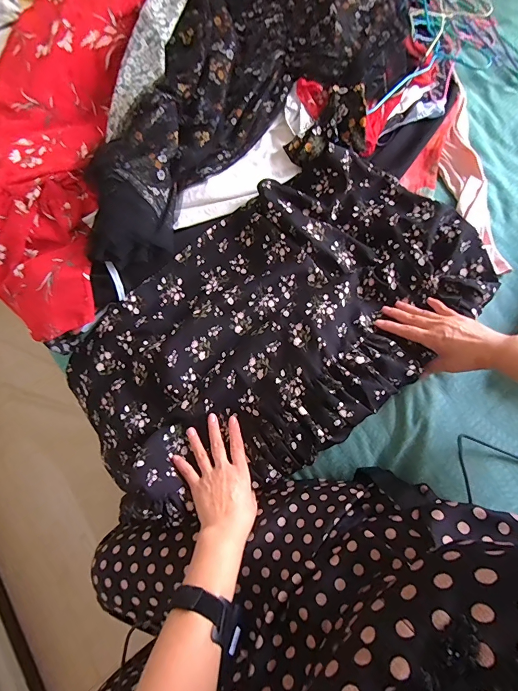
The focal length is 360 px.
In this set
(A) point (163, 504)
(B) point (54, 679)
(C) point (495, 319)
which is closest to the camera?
(A) point (163, 504)

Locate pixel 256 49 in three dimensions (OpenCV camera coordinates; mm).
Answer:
(-5, -558, 671)

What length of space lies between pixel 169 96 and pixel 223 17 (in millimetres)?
198

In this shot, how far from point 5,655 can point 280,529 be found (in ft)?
2.797

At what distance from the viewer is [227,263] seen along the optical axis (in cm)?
63.5

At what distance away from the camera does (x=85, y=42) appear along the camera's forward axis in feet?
2.158

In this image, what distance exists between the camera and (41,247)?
62.7 centimetres

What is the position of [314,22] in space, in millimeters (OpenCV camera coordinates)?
(104, -607, 669)

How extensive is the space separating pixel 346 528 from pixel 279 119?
0.681 meters

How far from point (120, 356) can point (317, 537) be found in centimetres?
40.9

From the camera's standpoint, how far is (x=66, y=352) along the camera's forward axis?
0.622 metres

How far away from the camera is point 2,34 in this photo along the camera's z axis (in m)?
0.676

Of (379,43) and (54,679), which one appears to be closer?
(379,43)

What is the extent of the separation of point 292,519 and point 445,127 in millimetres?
775

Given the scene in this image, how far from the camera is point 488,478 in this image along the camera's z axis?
510 mm

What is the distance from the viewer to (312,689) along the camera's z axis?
8.80 inches

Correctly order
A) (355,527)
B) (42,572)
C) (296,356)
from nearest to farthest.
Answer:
(355,527), (296,356), (42,572)

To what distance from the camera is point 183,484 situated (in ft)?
1.583

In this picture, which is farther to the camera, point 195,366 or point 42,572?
point 42,572

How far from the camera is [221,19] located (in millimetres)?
649

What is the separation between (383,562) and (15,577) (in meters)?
1.100

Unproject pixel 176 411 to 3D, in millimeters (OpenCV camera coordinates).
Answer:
(-126, 101, 543)

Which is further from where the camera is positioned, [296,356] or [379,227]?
[379,227]
